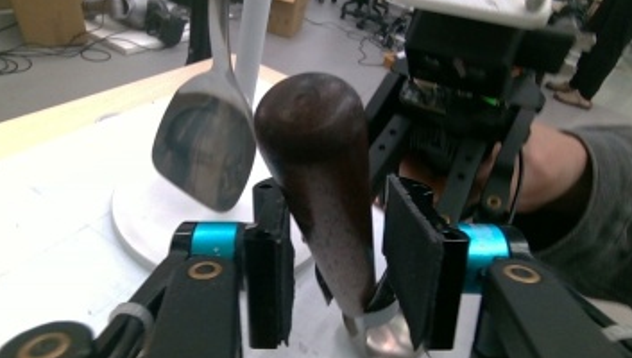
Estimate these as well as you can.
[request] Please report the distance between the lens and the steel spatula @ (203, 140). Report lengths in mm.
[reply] 275
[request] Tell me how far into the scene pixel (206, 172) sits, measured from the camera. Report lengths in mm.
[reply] 284
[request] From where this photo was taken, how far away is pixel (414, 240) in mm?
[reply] 85
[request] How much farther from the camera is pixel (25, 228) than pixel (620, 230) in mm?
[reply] 55
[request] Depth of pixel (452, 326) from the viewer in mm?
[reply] 78
